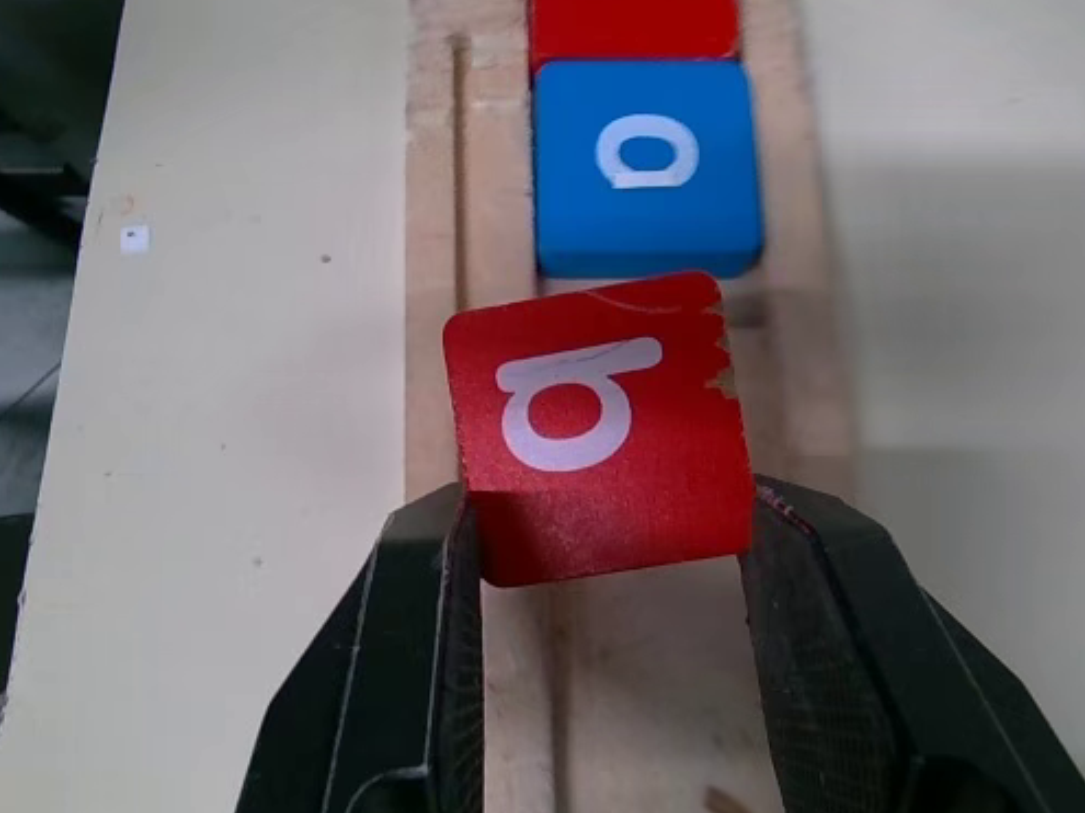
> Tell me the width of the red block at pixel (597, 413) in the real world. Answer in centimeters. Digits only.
3.1
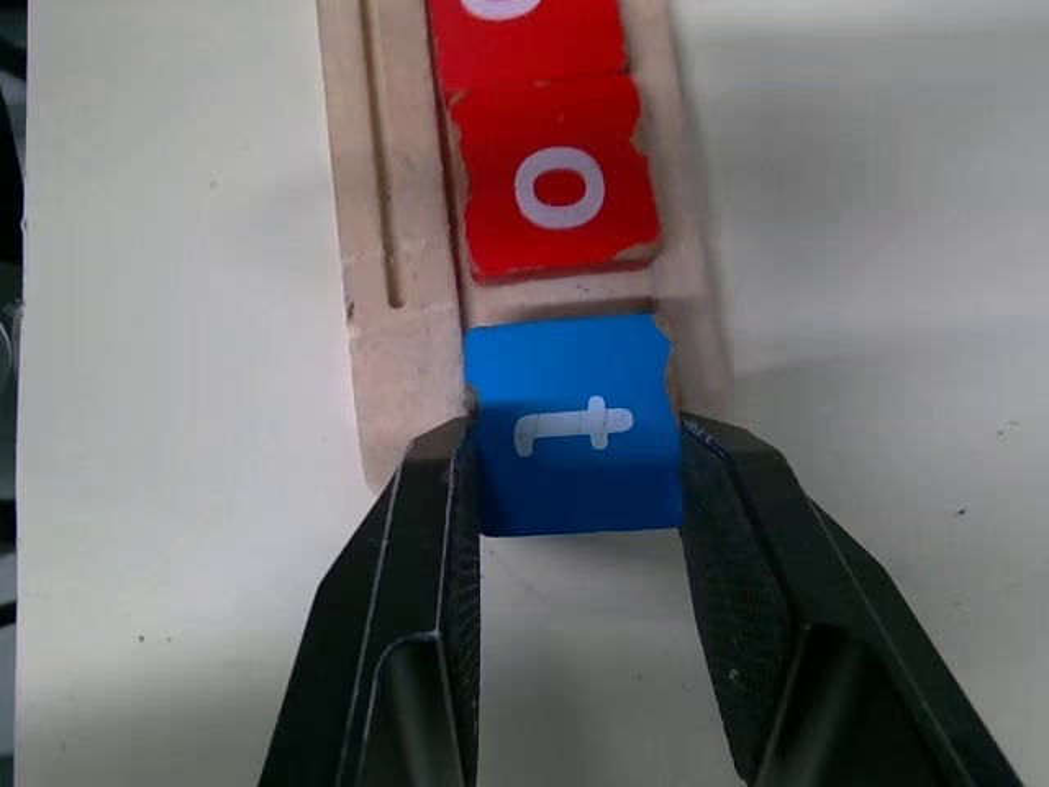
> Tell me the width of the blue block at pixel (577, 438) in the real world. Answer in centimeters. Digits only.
2.9
